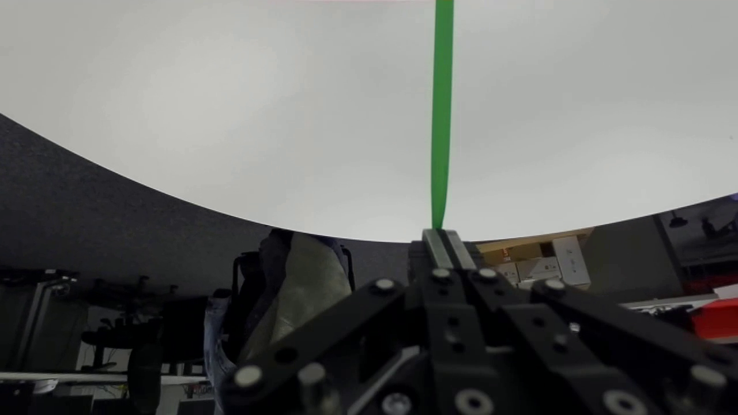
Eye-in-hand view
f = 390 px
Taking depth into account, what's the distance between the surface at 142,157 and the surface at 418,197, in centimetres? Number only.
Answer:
36.0
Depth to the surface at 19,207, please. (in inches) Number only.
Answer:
83.9
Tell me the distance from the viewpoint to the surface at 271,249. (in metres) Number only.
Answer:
1.523
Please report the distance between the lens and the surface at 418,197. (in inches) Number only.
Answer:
22.9
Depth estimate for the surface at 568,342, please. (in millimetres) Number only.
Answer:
88
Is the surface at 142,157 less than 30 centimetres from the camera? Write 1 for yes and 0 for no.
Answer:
0
